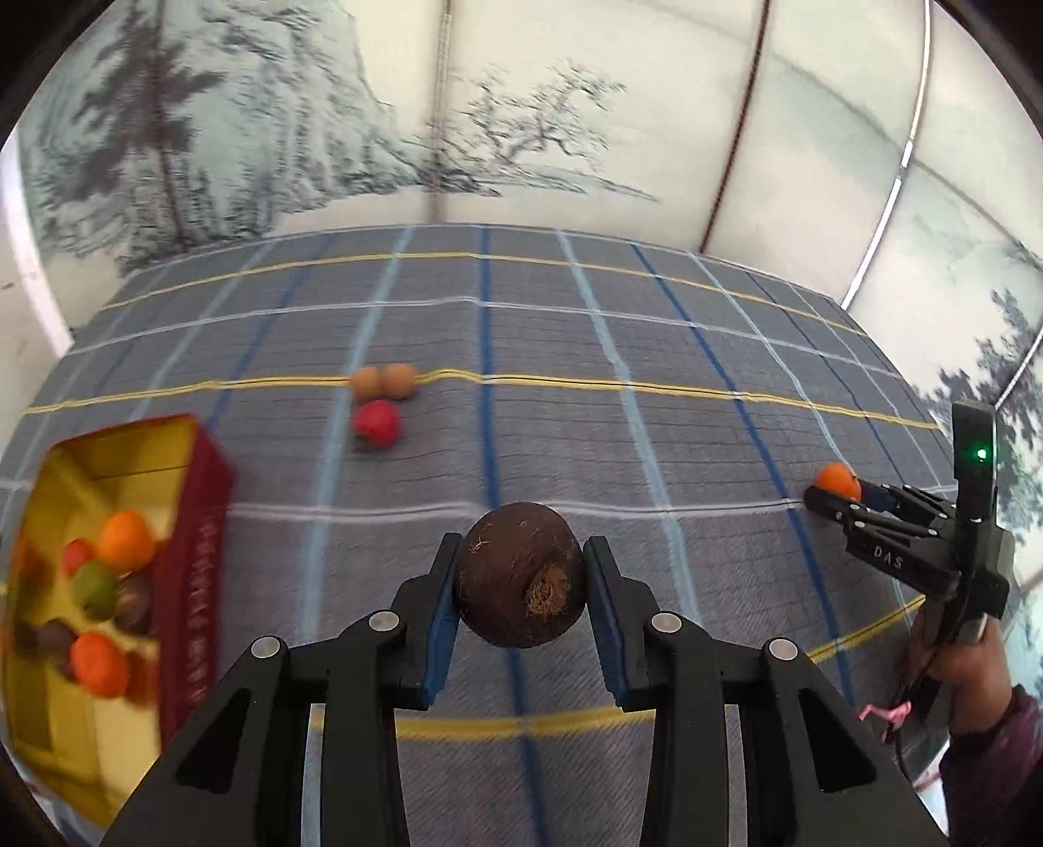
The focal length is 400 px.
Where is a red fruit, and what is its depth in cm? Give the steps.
Location: (377, 421)
Endpoints: (376, 399), (376, 449)
Apparent span = 449 - 399 = 50 px
Physical span ≈ 2.9 cm
Depth = focal length * physical span / apparent span = 400 * 2.9 / 50 = 23.2 cm
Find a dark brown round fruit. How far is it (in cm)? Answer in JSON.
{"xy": [518, 583], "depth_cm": 9.2}
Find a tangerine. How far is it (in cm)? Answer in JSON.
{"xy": [837, 481], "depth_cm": 22.2}
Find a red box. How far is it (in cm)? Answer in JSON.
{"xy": [196, 522], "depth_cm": 14.9}
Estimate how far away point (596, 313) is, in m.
0.366
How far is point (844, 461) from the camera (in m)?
0.277
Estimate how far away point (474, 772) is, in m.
0.126
